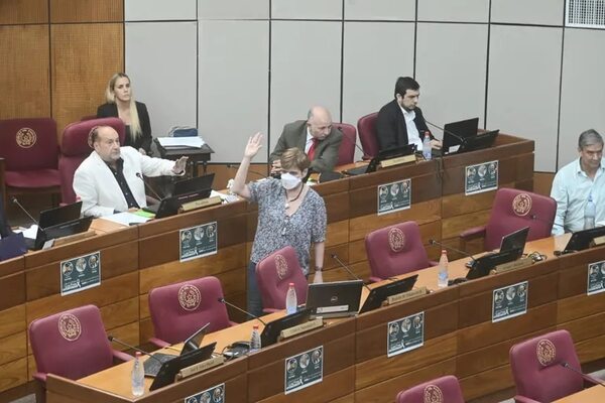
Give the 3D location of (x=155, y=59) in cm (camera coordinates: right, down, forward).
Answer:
(-126, -122, 1992)

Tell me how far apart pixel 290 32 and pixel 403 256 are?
5.29 metres

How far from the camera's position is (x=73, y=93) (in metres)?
19.5

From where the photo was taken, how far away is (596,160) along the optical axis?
53.9ft

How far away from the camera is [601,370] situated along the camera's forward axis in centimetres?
1527

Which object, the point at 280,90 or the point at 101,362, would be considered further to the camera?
the point at 280,90

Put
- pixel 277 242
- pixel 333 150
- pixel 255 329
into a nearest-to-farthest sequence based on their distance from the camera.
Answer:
pixel 255 329 → pixel 277 242 → pixel 333 150

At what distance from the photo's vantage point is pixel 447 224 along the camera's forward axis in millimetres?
17516

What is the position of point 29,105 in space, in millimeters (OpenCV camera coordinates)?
(-2275, -803, 19337)

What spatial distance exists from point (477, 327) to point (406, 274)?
0.90 m

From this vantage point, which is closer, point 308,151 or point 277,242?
point 277,242

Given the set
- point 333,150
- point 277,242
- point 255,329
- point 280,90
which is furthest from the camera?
point 280,90

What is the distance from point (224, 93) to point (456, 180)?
3.33 m

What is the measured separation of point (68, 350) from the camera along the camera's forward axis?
474 inches

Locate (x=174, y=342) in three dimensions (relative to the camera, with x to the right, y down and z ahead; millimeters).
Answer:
(-710, 783, 12911)

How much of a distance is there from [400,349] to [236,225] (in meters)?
2.63

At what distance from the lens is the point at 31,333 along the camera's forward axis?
11.8m

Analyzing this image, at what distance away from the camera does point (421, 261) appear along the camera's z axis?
50.1ft

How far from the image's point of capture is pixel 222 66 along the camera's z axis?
20.0 m

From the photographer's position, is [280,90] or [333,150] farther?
[280,90]

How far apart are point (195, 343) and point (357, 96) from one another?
908 cm

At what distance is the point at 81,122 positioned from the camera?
16.8 metres

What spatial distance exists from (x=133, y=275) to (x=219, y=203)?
1122mm
